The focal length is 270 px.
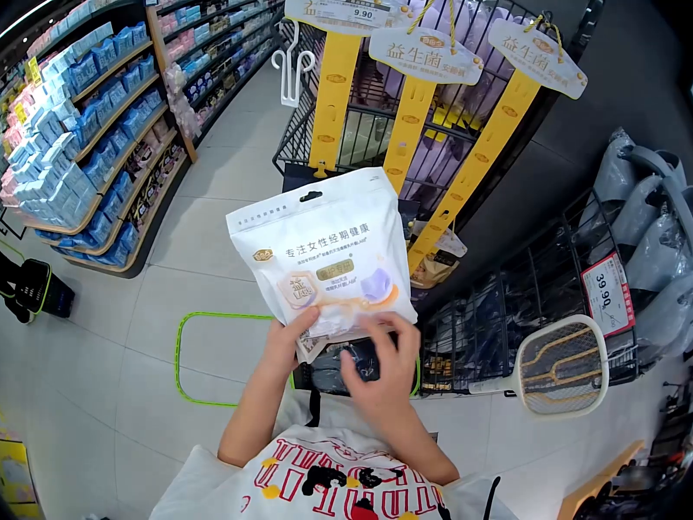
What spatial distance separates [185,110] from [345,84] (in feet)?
5.632

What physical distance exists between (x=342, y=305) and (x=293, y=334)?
2.86 inches

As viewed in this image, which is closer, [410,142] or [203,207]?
[410,142]

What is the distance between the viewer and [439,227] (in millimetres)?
651

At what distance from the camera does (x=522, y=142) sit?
1.263 ft

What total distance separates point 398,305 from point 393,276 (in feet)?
0.126

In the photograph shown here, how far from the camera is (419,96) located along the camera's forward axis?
1.197 feet

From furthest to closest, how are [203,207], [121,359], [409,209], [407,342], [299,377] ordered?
1. [203,207]
2. [121,359]
3. [299,377]
4. [409,209]
5. [407,342]

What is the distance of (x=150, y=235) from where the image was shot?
4.863 ft

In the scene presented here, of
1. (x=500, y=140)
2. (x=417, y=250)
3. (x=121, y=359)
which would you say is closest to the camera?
(x=500, y=140)

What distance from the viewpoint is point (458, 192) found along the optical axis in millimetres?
543

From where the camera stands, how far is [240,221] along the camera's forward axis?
0.294 metres

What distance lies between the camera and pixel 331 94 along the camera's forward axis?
37.5 centimetres

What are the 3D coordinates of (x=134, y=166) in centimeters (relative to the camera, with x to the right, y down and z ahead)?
(-135.8, -61.2, 123.2)

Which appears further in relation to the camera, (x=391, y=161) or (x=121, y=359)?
(x=121, y=359)

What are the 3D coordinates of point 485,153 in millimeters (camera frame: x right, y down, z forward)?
(274, -209, 443)

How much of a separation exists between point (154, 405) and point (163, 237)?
1.120 m

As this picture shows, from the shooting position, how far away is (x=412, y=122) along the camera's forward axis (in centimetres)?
40.8

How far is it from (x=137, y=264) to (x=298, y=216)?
175.5cm

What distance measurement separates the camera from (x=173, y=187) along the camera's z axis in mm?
1698

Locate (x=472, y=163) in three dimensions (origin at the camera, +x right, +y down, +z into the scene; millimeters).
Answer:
(255, -194, 471)

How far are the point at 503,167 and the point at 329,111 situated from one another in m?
0.358

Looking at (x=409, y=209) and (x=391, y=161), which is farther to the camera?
(x=409, y=209)
